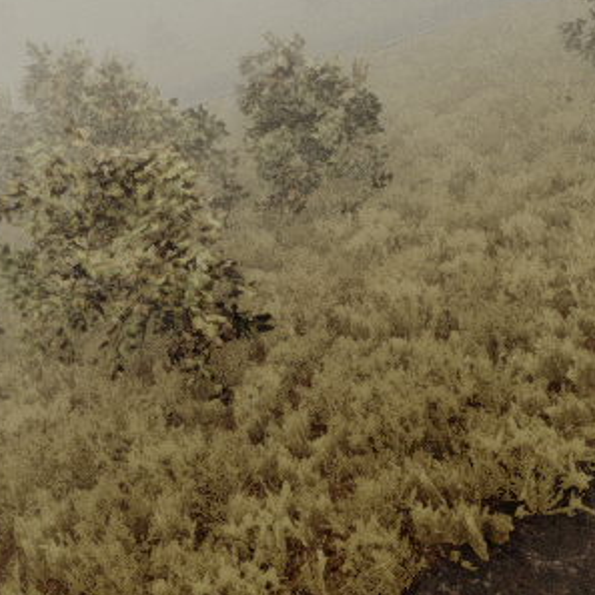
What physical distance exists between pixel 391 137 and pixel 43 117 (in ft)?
23.8

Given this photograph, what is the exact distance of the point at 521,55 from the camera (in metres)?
16.7

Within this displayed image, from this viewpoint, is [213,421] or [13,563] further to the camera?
[213,421]

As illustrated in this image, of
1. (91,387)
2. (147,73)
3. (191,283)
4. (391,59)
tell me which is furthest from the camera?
(147,73)

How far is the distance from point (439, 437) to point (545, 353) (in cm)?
138

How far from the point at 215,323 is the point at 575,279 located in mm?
3766

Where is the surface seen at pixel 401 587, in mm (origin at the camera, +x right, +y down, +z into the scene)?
(626, 1860, 4683)

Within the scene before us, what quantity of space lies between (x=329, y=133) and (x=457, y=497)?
586 centimetres

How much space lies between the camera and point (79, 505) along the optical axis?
5150mm

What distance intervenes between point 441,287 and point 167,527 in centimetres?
409

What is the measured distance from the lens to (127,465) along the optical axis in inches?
226

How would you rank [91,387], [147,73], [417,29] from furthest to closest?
[147,73], [417,29], [91,387]

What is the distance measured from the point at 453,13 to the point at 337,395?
24759 mm

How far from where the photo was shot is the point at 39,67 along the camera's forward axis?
11.5 meters

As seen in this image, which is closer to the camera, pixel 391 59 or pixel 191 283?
pixel 191 283

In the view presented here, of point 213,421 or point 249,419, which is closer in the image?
point 249,419

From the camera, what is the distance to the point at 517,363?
6260 mm

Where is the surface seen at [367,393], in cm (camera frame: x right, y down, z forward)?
(55, 78, 582)

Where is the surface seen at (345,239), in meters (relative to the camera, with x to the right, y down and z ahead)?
(0.63, -0.89, 9.44)

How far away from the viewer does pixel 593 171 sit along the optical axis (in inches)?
362

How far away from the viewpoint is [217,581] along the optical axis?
4.39 m

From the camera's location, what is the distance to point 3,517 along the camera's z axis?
584 cm

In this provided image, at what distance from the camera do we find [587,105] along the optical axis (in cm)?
1128
